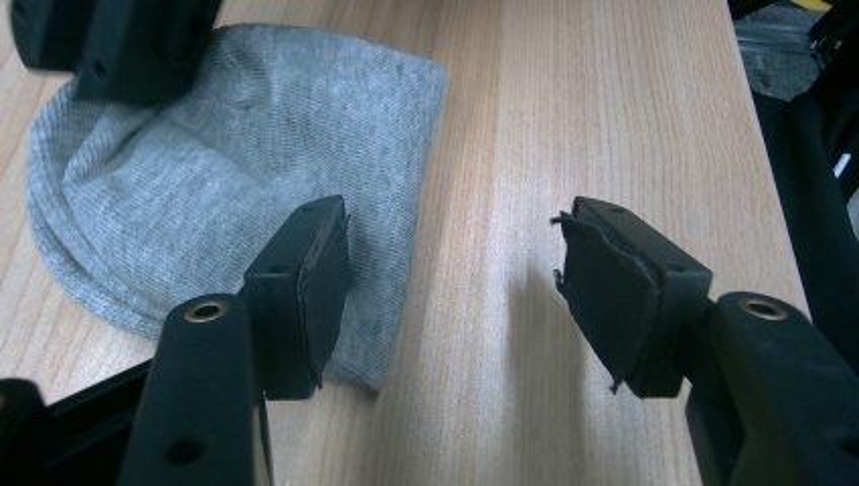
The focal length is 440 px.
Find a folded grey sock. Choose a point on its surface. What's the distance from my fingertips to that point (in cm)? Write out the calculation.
Where the fingertips would meet: at (468, 251), depth ≈ 11.2 cm
Folded grey sock: at (233, 193), depth ≈ 9.4 cm
Forward = object depth - fingertip depth = 9.4 - 11.2 = -1.8 cm
Right of the fingertips ≈ -5.2 cm
Down from the fingertips ≈ -1.3 cm
Distance = sqrt(forward^2 + right^2 + down^2) = sqrt((-1.8)^2 + (-5.2)^2 + (-1.3)^2) = 5.7 cm
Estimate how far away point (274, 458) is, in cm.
9.4
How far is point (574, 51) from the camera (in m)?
0.15
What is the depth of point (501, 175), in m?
0.13
